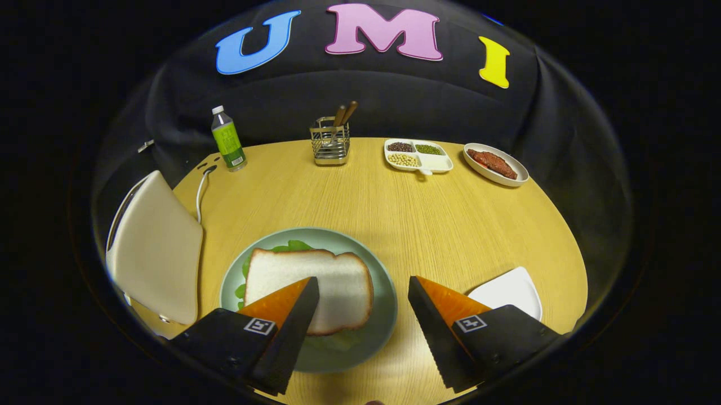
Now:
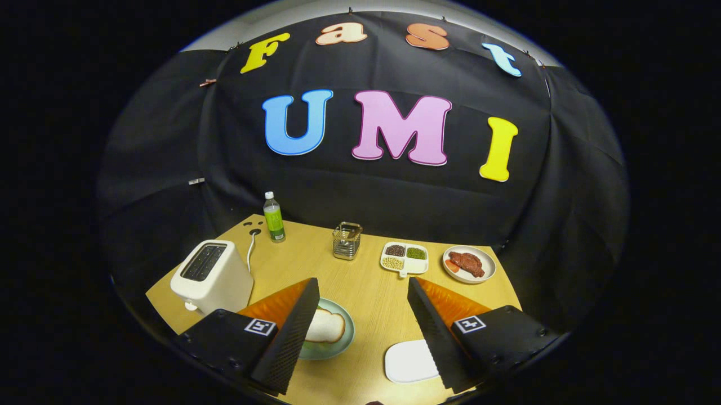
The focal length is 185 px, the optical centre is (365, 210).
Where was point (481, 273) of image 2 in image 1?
[513, 175]
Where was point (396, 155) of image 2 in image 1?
[382, 48]
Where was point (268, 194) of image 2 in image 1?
[216, 109]
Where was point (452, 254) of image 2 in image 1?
[471, 152]
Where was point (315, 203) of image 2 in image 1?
[280, 117]
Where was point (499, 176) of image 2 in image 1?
[500, 83]
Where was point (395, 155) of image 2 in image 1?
[381, 48]
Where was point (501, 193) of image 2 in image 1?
[503, 99]
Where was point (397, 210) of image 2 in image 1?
[388, 108]
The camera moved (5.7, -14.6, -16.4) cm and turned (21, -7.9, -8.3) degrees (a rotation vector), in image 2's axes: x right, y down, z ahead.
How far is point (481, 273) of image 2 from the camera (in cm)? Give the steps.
Same point in image 1: (513, 175)
Lens distortion: too large to triangulate
Depth by eye ≈ 46.1 cm
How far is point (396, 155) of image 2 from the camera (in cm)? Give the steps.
Same point in image 1: (382, 48)
Lens distortion: too large to triangulate
Depth by eye ≈ 63.7 cm
